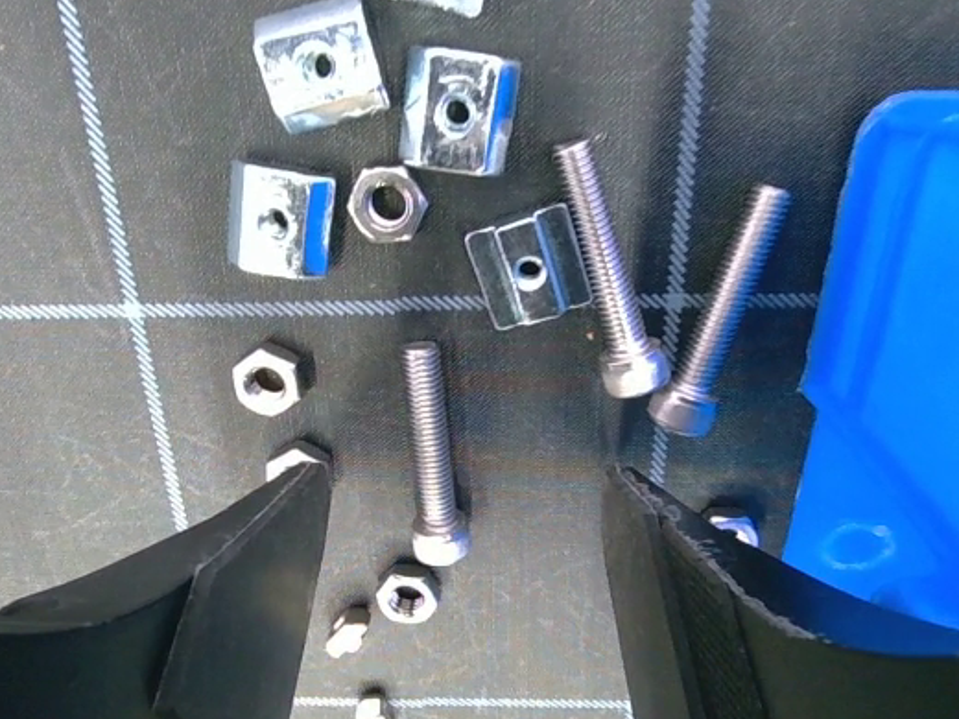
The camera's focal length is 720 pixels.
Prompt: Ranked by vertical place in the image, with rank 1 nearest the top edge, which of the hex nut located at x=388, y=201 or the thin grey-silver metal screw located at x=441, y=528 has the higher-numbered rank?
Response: the thin grey-silver metal screw

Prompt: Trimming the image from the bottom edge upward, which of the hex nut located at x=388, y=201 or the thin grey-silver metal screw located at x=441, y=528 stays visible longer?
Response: the hex nut

